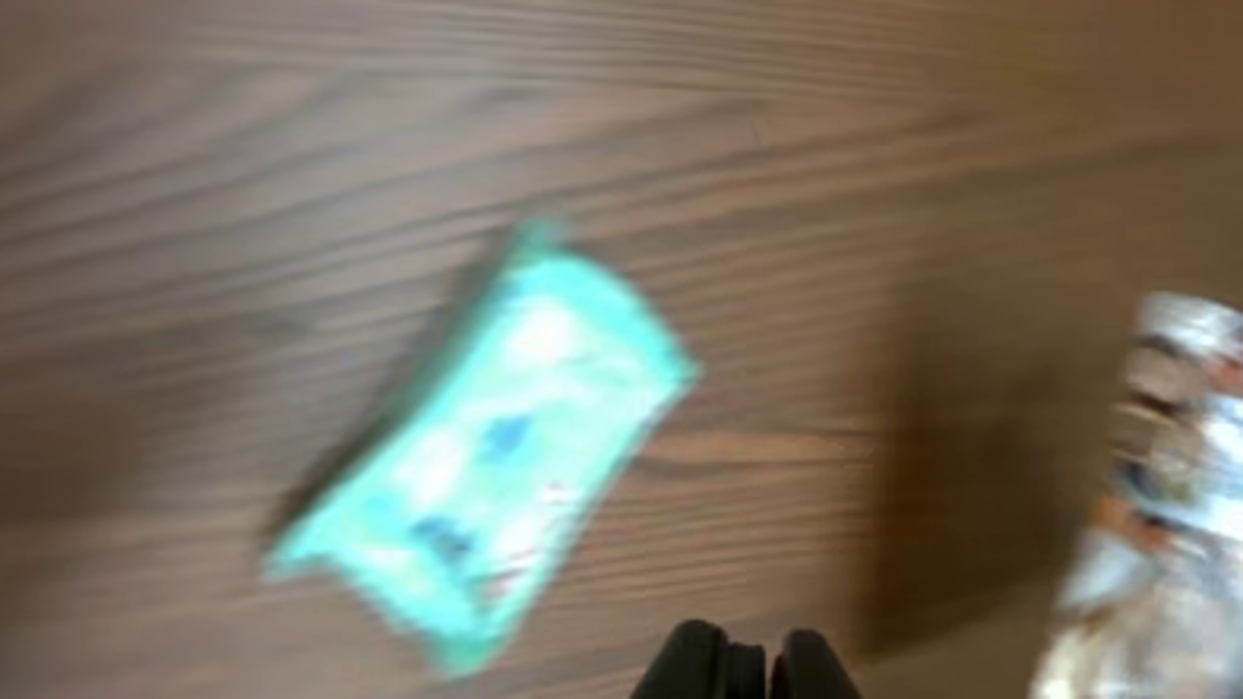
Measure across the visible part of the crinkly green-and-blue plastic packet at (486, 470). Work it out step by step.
Real size ≈ 12.3 cm
Endpoints: (379, 609), (627, 290)
Size in pixels = √((627 − 379)² + (609 − 290)²) = 404 px
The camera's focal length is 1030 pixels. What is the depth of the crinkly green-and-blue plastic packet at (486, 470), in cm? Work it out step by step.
Depth = focal length × real size / size in pixels = 1030 × 12.3 / 404 = 31.4 cm
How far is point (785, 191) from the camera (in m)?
0.381
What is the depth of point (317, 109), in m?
0.300
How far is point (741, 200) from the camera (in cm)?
37.2
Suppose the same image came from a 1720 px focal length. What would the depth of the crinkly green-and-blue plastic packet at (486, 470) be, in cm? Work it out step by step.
Depth = focal length × real size / size in pixels = 1720 × 12.3 / 404 = 52.4 cm
